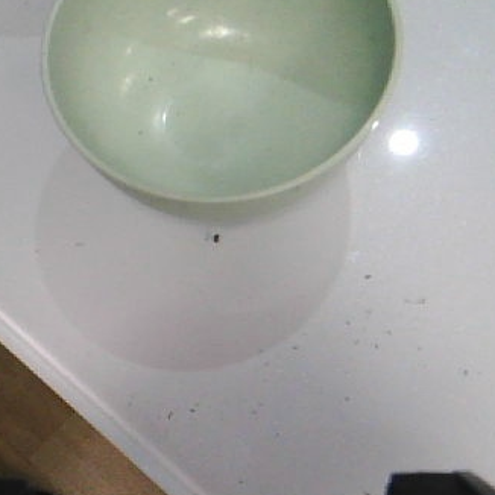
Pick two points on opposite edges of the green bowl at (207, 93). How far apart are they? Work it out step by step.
True size: about 12.2 cm
Edge pixels: (47, 92), (383, 92)
Size in pixels = 383 - 47 = 336 px
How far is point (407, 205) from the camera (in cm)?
32.3
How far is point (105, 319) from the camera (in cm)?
31.7
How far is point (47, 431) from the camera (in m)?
1.075
